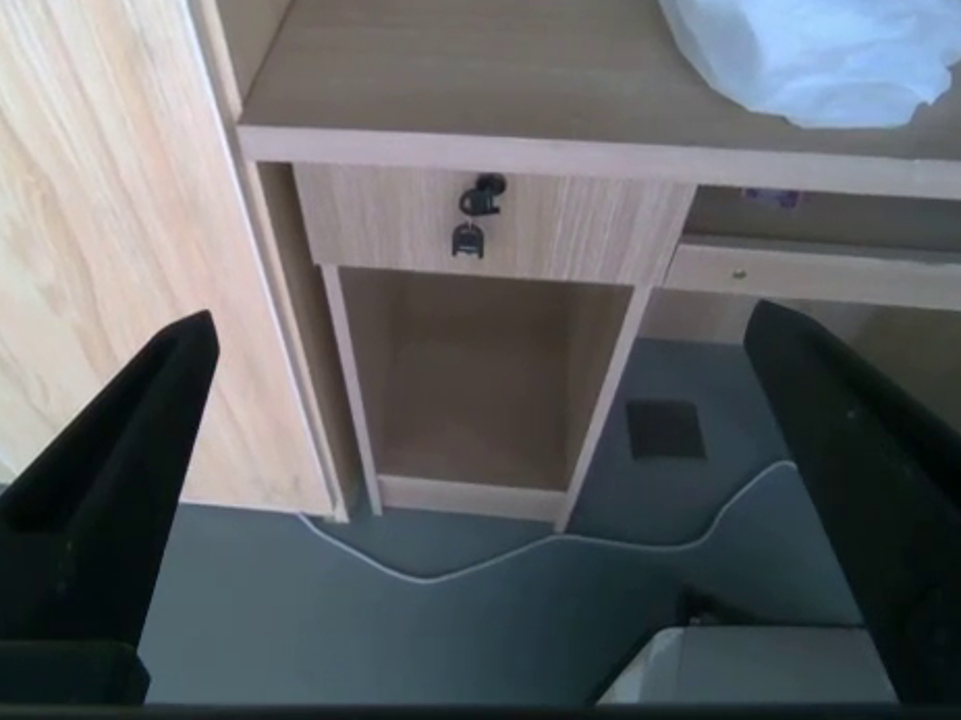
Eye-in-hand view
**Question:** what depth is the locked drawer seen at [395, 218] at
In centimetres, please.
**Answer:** I'd say 53.3 cm.

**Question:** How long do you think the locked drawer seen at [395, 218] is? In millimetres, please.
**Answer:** 286 mm.

